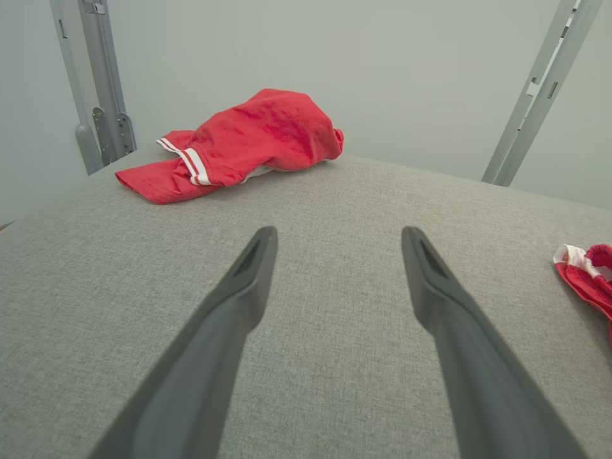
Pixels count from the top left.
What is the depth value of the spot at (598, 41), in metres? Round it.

0.55 metres

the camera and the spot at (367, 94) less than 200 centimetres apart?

Yes

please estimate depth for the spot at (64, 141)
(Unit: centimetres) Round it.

68 centimetres

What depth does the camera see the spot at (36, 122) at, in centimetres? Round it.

61 centimetres

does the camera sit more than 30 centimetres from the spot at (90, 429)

No

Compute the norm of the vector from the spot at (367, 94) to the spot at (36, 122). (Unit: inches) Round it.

27 inches

